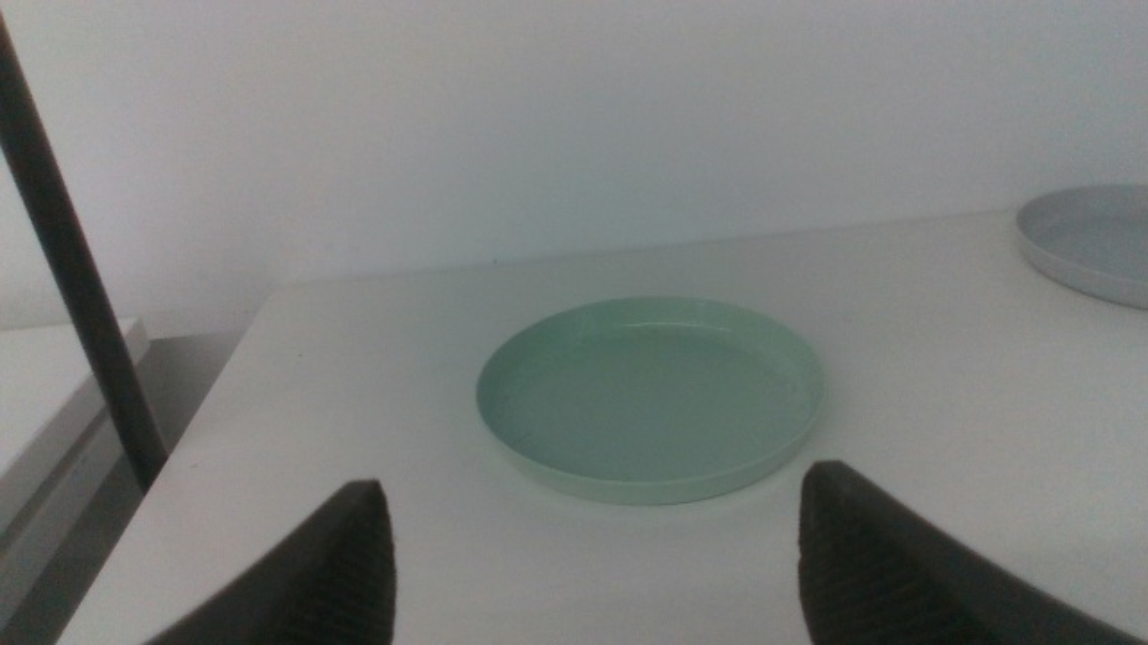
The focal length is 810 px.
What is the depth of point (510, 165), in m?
0.63
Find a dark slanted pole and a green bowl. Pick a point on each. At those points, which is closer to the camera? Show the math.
Dark slanted pole: at (70, 303), depth ~ 40.7 cm
Green bowl: at (652, 393), depth ~ 46.5 cm
Depths: 40.7 < 46.5
Answer: dark slanted pole
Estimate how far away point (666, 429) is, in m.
0.43
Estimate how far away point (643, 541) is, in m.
0.36
